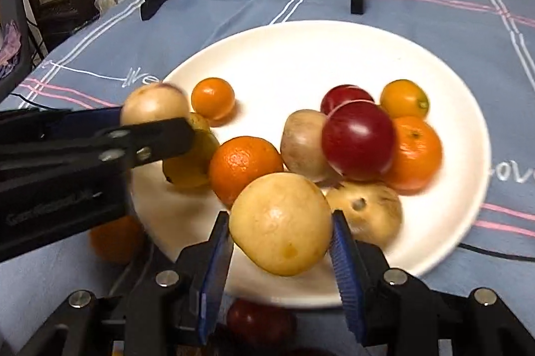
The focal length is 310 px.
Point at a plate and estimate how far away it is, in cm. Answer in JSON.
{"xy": [280, 69], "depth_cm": 27.9}
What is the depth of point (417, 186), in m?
0.173
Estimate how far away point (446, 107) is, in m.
0.212
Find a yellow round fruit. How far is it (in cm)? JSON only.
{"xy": [280, 222], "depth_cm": 9.7}
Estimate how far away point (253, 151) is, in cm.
16.8
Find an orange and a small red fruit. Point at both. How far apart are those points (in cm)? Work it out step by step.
Orange: at (243, 159), depth ≈ 16.6 cm
Small red fruit: at (357, 139), depth ≈ 14.8 cm
Difference across the image ≈ 5.9 cm
Depth difference = 16.6 − 14.8 = 1.8 cm
Straight-line distance = √(difference across the image² + depth difference²) = √(5.9² + 1.8²) = 6.2 cm
